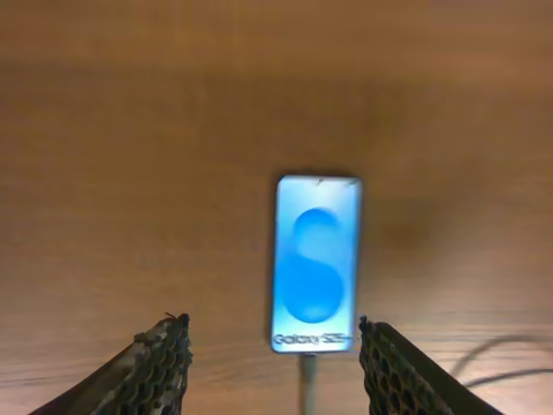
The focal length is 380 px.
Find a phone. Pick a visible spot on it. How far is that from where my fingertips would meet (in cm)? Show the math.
Where the fingertips would meet: at (279, 340), depth: about 9.5 cm
Phone: at (319, 201), depth: about 32.5 cm
Forward = object depth - fingertip depth = 32.5 - 9.5 = 23.0 cm
Right of the fingertips: about 3.3 cm
Down from the fingertips: about -4.0 cm
Straight-line distance = sqrt(forward^2 + right^2 + down^2) = sqrt(23.0^2 + 3.3^2 + (-4.0)^2) = 23.6 cm
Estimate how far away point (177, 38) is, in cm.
30.8
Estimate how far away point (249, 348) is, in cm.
33.3
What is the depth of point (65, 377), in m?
0.309
